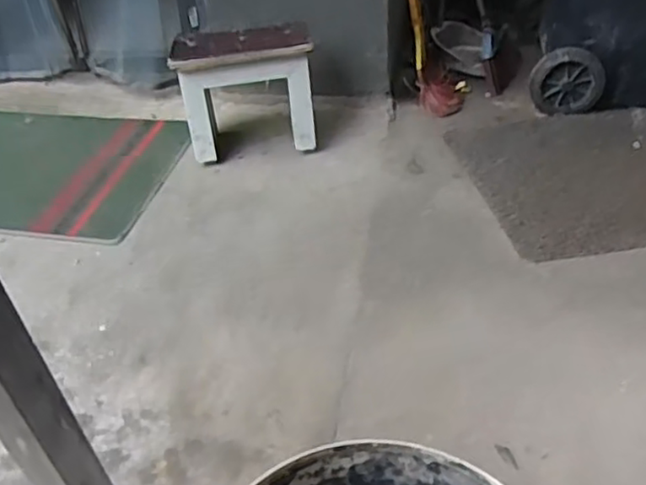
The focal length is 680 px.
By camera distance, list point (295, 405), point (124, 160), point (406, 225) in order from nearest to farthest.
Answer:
point (295, 405)
point (406, 225)
point (124, 160)

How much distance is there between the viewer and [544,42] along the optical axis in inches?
73.47

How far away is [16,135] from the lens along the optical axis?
1732 millimetres

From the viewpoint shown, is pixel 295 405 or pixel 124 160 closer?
pixel 295 405

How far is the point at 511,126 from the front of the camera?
1.691m

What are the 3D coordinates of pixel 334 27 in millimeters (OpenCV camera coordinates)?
(27, -522, 1638)

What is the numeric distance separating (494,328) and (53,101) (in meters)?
1.330

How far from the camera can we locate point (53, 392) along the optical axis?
607 millimetres

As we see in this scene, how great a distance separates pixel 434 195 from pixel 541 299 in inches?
13.33

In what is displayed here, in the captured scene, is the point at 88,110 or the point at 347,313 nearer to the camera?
the point at 347,313

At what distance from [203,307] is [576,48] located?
1.093 meters

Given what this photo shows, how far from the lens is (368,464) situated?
639 mm

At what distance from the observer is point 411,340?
115.9 centimetres

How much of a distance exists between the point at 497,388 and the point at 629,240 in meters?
0.478

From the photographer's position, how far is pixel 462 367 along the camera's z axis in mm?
1115

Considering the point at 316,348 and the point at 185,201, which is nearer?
the point at 316,348

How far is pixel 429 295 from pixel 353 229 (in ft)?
0.742

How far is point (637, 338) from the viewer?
1.155 meters

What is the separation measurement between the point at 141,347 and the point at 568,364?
0.723 metres

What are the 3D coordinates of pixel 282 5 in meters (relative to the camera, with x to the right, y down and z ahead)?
(-0.099, -0.575, 1.635)

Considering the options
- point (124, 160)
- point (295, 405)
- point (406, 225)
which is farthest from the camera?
point (124, 160)

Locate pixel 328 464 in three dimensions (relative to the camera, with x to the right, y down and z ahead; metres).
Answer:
(0.005, 0.204, 0.620)

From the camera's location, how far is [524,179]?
4.847 ft
